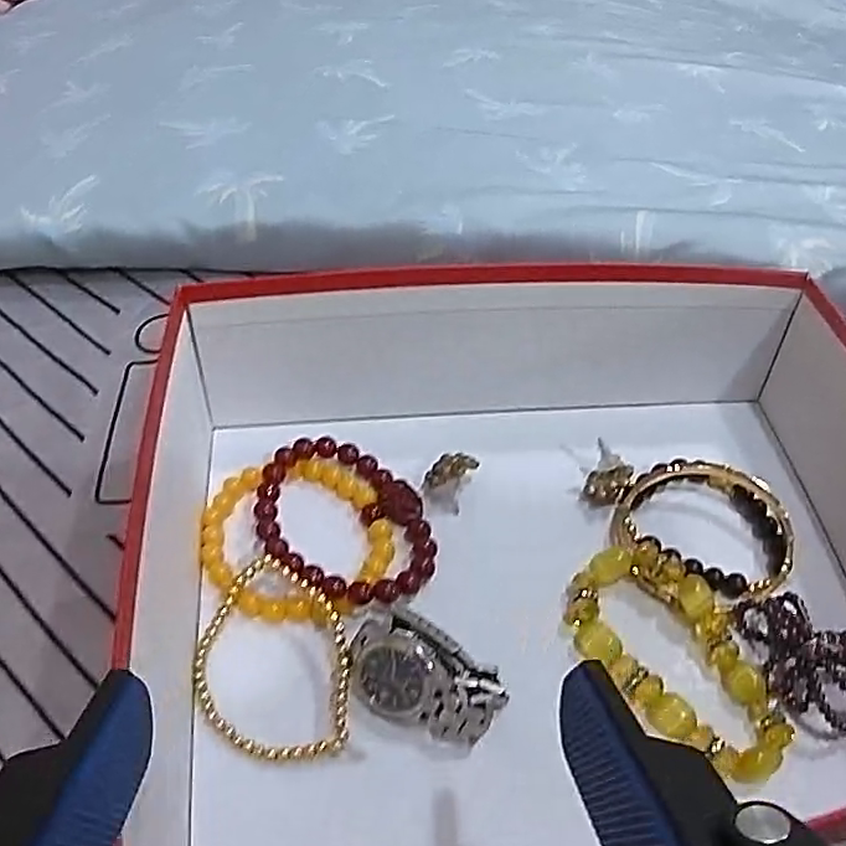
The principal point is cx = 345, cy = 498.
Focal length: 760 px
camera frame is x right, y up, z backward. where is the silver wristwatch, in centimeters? (1.6, -5.3, -19.8)
